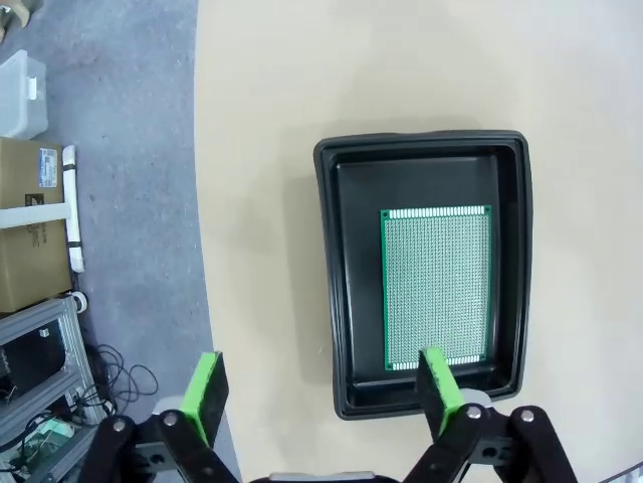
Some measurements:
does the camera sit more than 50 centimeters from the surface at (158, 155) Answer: Yes
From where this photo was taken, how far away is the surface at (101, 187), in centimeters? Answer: 114.6 centimeters
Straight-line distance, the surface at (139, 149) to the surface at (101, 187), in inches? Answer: 8.4 inches
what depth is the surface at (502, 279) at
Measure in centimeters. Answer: 23.9 centimeters
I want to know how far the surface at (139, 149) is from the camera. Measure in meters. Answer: 1.115 meters
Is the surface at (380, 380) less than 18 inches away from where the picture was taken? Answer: Yes
